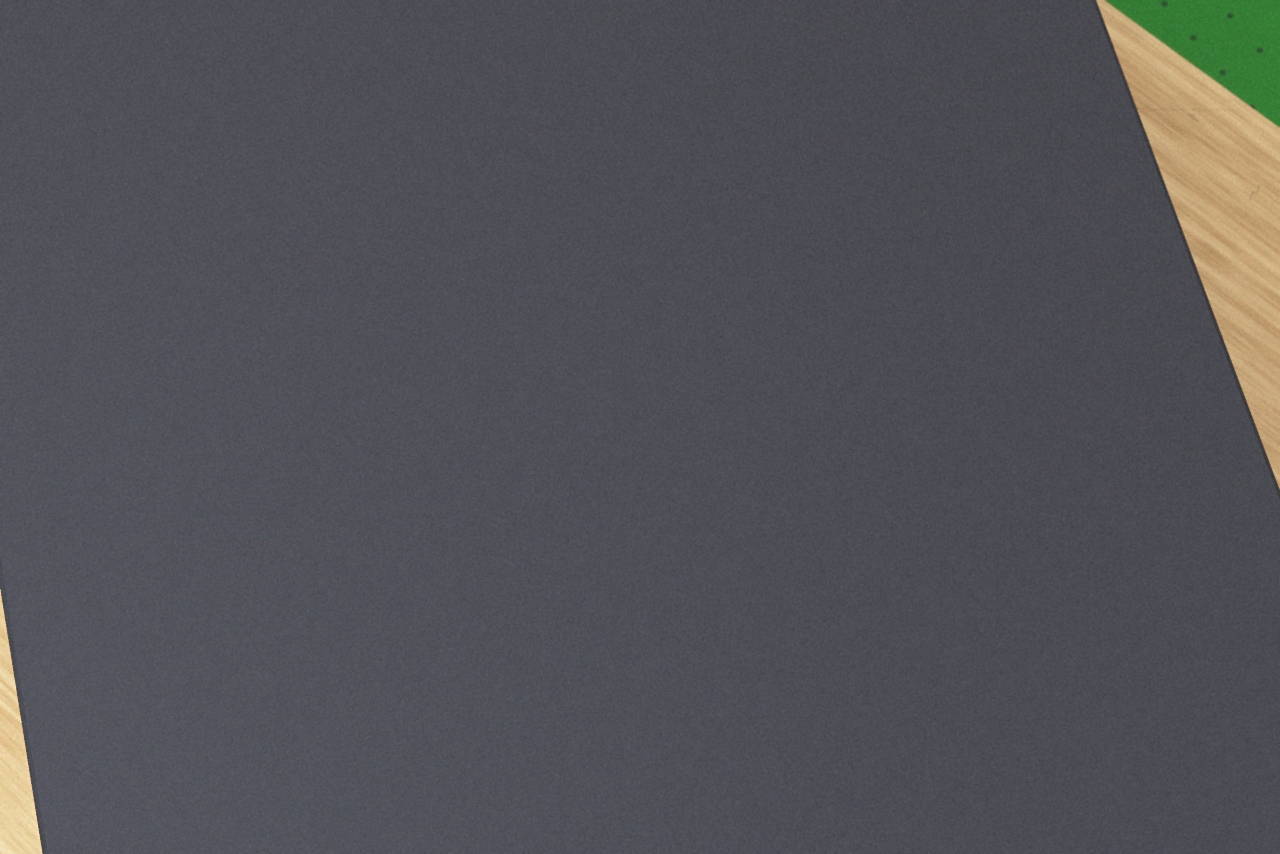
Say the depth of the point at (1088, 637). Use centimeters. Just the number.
28.7
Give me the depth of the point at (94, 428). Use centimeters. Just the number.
29.6
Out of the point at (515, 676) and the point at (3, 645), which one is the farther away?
point at (3, 645)
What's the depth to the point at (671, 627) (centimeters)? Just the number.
28.7
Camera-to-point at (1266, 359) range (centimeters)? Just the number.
37.3
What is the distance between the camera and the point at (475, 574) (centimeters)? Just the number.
28.9
